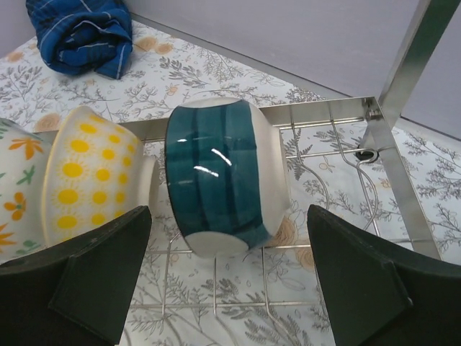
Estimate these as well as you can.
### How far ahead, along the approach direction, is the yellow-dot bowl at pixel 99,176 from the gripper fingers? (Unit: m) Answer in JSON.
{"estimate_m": 0.031}

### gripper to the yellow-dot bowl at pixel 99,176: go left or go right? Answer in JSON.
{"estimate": "left"}

